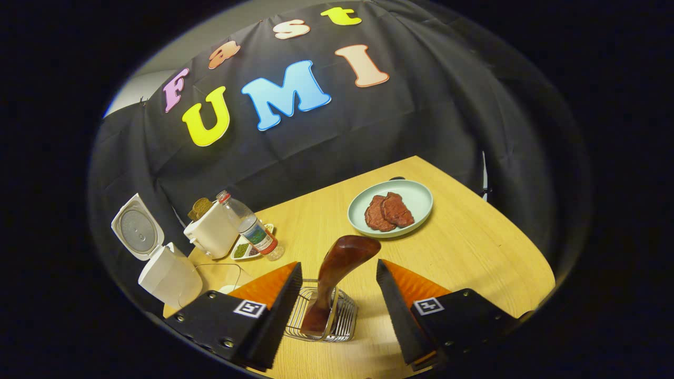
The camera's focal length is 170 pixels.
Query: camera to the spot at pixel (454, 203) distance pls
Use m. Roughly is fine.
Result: 0.31 m
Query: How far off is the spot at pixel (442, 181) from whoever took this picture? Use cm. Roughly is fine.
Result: 39 cm
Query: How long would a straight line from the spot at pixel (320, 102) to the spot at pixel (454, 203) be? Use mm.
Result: 667 mm
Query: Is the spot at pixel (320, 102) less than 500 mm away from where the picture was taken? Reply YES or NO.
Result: NO
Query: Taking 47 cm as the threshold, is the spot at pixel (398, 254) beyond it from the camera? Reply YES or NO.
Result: NO
